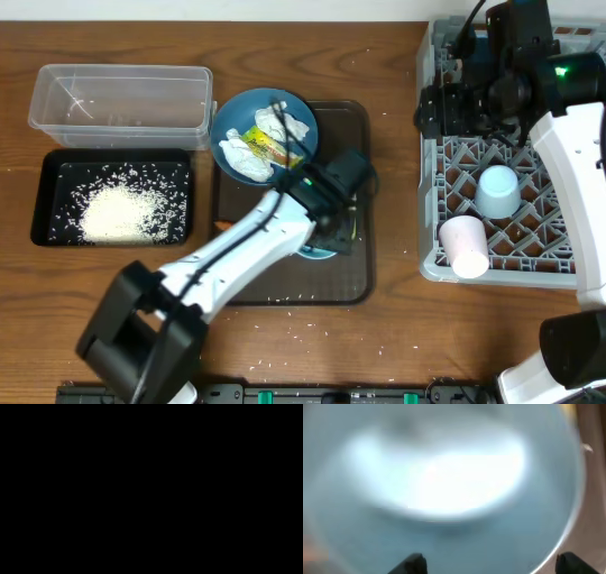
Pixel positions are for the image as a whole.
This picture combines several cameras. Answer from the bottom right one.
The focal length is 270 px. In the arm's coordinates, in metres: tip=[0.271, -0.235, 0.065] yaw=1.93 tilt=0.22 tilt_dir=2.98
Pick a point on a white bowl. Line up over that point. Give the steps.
White bowl: at (430, 471)
Where the gripper would land: (475, 497)
Error right in the picture ≈ -0.026 m
Error up in the picture ≈ 0.017 m
Picture right, in the arm's axes = (cos(yaw), sin(yaw)) = (cos(1.93), sin(1.93)) = (-0.352, 0.936)
Picture up, in the arm's axes = (-sin(yaw), cos(yaw)) = (-0.936, -0.352)
Move = error right × picture right + error up × picture up = -0.026 × (-0.352, 0.936) + 0.017 × (-0.936, -0.352) = (-0.007, -0.030) m
Target = tip + move = (0.271, -0.235) + (-0.007, -0.030) = (0.264, -0.265) m
Length of the move = √((-0.007)² + (-0.030)²) = 0.031 m
Lined up before the move (within 0.02 m)? 0.031 ≥ 0.02, so no
